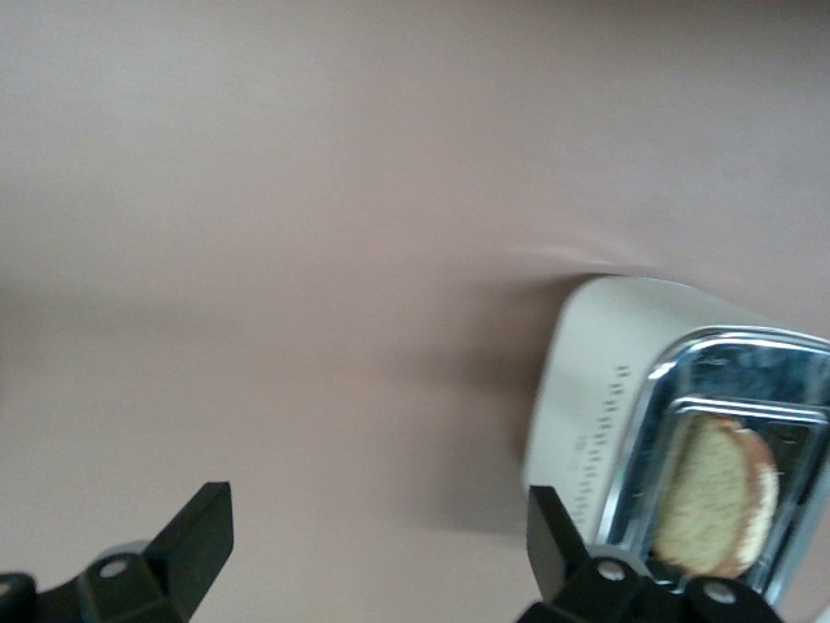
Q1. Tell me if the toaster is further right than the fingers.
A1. yes

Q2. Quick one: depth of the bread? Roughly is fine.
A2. 31 cm or so.

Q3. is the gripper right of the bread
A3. no

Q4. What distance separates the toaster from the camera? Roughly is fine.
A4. Depth: 32 cm.

